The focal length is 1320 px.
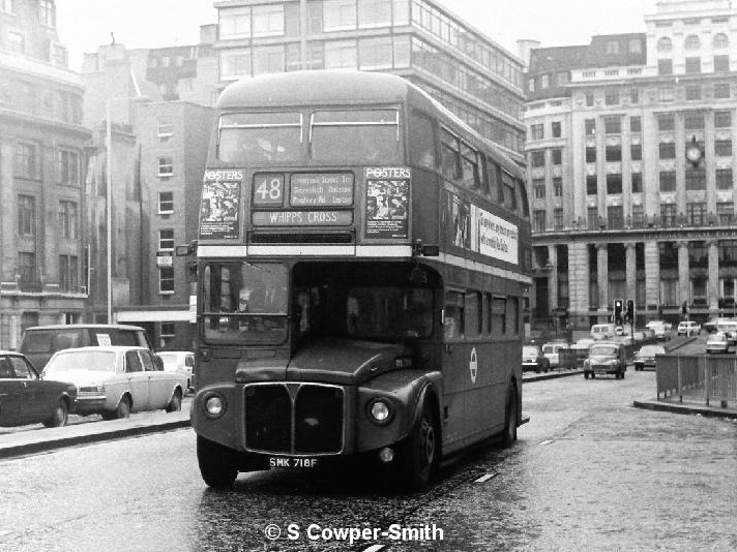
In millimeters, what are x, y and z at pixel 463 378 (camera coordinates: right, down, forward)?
(1185, 1288, 16529)

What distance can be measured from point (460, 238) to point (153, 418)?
12.3 metres

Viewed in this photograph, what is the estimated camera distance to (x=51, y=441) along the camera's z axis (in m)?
19.5

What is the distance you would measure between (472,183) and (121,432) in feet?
27.2

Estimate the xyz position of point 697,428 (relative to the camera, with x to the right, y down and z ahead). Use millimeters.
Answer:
(6130, 2848, 24689)

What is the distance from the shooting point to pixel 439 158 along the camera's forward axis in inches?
596

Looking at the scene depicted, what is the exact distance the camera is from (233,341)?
45.0 ft

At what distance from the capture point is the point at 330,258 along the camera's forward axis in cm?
1369

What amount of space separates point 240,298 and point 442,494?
292cm

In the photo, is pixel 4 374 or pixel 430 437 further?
pixel 4 374

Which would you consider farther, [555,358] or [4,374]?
[555,358]

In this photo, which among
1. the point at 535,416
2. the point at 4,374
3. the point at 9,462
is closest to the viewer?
the point at 9,462

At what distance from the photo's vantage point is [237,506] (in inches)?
496

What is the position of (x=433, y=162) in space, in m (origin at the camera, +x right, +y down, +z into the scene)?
(0.73, -1.27, 14.82)

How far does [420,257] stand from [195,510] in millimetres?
3665

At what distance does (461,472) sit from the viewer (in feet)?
52.6

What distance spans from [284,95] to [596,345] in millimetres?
48368

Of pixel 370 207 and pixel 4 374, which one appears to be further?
pixel 4 374

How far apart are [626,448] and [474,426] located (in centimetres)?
348

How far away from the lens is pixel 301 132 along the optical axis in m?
14.0

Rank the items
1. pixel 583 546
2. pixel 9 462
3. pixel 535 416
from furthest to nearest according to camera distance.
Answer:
pixel 535 416 > pixel 9 462 > pixel 583 546

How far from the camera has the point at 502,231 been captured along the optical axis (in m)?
19.5

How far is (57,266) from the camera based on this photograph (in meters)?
76.1
